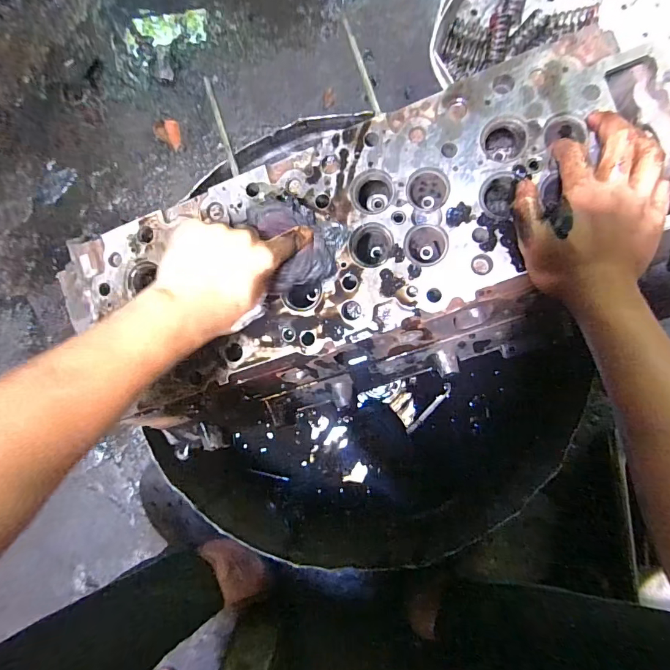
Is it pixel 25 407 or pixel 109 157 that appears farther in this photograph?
pixel 109 157

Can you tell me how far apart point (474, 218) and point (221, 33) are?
2.213 ft

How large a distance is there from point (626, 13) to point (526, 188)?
537mm

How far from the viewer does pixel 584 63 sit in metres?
0.346

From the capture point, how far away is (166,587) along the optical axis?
571mm

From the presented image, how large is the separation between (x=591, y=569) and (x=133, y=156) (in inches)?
40.70

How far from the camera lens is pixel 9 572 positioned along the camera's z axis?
84.2 cm

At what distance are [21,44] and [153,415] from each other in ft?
2.828

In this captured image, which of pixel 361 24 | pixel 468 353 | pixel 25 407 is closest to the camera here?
pixel 25 407

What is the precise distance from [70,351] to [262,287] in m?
0.150

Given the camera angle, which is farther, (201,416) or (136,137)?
(136,137)

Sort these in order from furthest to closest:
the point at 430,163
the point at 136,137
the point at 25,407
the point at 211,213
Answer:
the point at 136,137 → the point at 211,213 → the point at 430,163 → the point at 25,407

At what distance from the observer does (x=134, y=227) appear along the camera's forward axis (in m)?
0.445

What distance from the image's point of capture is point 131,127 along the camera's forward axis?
31.08 inches

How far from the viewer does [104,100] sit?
805 millimetres

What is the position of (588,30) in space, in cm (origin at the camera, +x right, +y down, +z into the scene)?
(22.5, -26.9, 35.0)

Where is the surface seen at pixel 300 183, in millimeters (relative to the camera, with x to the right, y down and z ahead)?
(-33, -148, 404)

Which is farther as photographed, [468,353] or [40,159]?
[40,159]

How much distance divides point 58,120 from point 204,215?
63.5cm

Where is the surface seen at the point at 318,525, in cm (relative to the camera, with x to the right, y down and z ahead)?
(-2.4, 30.1, 65.9)

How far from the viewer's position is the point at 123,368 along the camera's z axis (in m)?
0.276

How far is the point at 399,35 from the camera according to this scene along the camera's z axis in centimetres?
69.4

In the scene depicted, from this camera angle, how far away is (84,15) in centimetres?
81.3
